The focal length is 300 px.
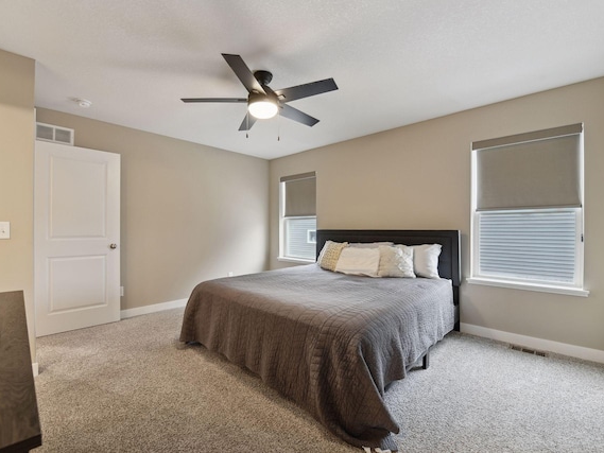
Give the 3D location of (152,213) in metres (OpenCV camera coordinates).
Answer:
(-2.03, -0.17, 3.94)

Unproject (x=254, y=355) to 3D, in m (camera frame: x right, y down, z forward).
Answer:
(-0.35, 0.94, 2.13)

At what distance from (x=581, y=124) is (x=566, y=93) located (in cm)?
32

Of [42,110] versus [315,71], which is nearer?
[315,71]

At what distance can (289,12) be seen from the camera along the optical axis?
5.89 feet

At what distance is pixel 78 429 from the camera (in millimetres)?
1658

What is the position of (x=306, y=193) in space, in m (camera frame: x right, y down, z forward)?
(0.06, -0.55, 4.92)

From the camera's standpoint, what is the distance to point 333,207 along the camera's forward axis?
14.7 feet

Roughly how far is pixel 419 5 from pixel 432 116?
183cm

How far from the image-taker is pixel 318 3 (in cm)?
174

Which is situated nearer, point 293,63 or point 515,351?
point 293,63

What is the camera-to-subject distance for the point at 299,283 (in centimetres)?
275

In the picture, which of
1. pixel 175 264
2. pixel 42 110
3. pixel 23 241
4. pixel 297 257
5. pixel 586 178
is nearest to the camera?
pixel 23 241

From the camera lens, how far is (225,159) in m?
4.74

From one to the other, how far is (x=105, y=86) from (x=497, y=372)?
13.6ft

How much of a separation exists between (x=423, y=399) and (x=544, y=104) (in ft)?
9.32

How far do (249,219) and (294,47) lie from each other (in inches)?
131

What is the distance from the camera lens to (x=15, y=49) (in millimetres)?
2139

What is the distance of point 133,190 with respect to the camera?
376cm

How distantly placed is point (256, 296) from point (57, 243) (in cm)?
244

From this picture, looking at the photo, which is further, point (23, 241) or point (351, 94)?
point (351, 94)

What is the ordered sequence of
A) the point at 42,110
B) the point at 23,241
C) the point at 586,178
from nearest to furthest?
the point at 23,241
the point at 586,178
the point at 42,110

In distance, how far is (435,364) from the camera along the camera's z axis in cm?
252
